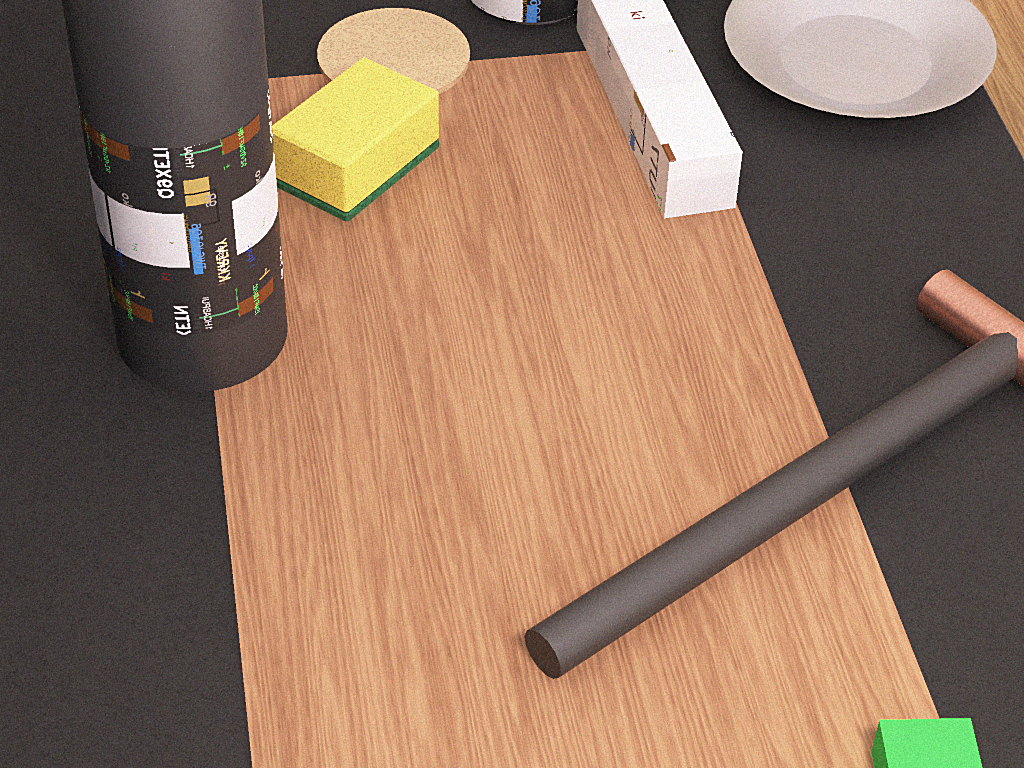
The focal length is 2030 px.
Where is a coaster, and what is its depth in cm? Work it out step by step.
Location: (397, 46)
Endpoints: (321, 40), (469, 55)
Size in the image = sqrt((469 - 321)^2 + (55 - 40)^2) = 149 px
Physical size: about 9.1 cm
Distance = focal length * physical size / size in the image = 2030 * 9.1 / 149 = 124.0 cm
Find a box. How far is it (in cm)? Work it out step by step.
Location: (662, 105)
Endpoints: (619, 121), (705, 81)
Size in the image = sqrt((705 - 619)^2 + (121 - 81)^2) = 95 px
Physical size: about 5.7 cm
Distance = focal length * physical size / size in the image = 2030 * 5.7 / 95 = 121.8 cm
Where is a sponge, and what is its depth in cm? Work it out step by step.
Location: (355, 138)
Endpoints: (287, 192), (419, 83)
Size in the image = sqrt((419 - 287)^2 + (192 - 83)^2) = 171 px
Physical size: about 9.7 cm
Distance = focal length * physical size / size in the image = 2030 * 9.7 / 171 = 115.2 cm
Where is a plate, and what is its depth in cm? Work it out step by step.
Location: (863, 52)
Endpoints: (735, 59), (995, 59)
Size in the image = 995 - 735 = 260 px
Physical size: about 15.5 cm
Distance = focal length * physical size / size in the image = 2030 * 15.5 / 260 = 121.0 cm
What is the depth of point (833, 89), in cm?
120.8
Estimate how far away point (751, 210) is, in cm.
113.3
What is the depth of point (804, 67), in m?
1.22
